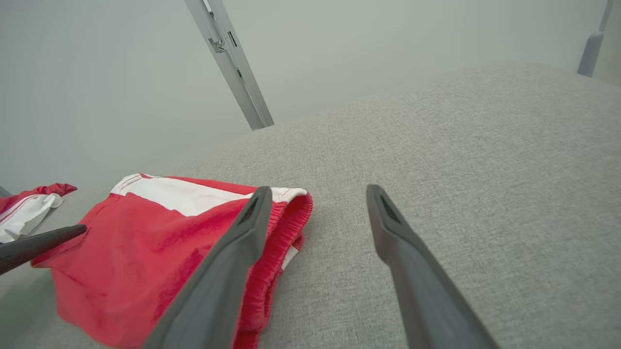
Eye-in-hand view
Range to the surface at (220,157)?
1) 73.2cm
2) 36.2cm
2) 36.2cm
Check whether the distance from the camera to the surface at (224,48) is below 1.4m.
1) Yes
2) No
1) Yes
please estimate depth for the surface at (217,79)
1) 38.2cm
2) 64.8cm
2) 64.8cm
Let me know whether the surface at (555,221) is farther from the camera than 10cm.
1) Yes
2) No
1) Yes
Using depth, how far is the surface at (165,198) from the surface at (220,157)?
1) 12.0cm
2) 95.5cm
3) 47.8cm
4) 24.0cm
1) 12.0cm
